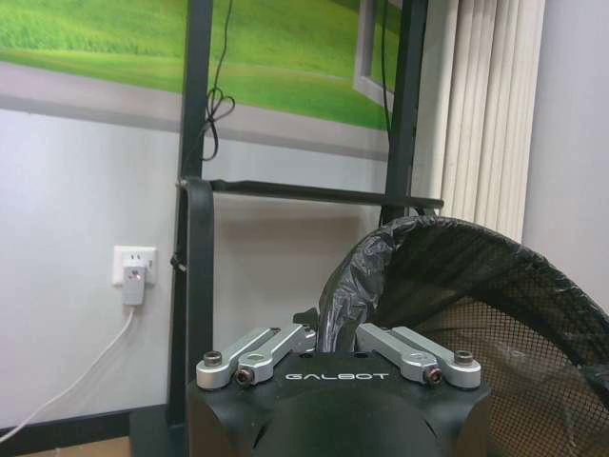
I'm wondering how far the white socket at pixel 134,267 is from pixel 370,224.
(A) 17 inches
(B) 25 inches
B
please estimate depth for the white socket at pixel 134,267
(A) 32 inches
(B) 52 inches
A
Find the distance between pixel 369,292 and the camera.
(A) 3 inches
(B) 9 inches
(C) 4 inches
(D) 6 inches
B
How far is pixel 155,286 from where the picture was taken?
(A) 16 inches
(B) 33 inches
B
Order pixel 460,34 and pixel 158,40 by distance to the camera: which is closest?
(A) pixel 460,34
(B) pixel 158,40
B
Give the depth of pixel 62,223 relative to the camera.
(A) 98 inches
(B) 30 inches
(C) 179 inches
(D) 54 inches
B
